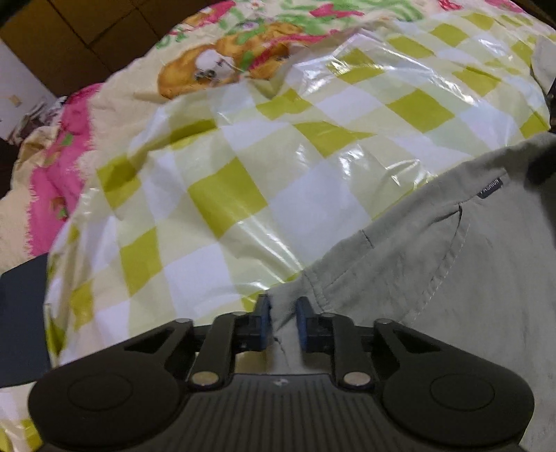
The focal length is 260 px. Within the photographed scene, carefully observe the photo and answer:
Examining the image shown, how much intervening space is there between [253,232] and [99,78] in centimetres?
191.0

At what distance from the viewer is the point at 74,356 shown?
209 mm

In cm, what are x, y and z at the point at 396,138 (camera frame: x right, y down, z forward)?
(8.7, -8.0, 17.4)

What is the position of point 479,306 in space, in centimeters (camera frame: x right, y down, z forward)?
(11.5, 3.7, 11.6)

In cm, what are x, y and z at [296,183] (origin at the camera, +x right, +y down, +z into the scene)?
(1.0, -4.4, 18.9)

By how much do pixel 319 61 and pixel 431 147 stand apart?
0.674 feet

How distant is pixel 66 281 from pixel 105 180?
0.132m

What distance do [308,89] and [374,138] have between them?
5.84 inches

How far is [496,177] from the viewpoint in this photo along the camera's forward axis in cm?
13.9

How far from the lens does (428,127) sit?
7.91 inches

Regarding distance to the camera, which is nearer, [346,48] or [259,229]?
[259,229]

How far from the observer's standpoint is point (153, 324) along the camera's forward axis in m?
0.189

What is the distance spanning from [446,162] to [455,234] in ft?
0.189

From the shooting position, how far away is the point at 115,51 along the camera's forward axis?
1074 millimetres

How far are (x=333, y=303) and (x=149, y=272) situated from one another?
165 millimetres

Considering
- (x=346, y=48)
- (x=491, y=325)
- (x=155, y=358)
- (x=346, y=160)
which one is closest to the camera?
(x=155, y=358)

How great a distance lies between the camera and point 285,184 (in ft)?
0.631

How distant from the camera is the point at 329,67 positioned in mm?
269

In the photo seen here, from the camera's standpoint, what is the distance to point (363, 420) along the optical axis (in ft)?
0.142

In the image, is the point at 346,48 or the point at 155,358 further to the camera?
the point at 346,48

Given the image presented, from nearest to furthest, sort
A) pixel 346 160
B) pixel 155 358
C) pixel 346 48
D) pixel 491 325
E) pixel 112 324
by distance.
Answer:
pixel 155 358
pixel 491 325
pixel 346 160
pixel 112 324
pixel 346 48

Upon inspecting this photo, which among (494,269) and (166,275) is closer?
(494,269)

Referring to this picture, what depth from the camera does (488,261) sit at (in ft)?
0.401
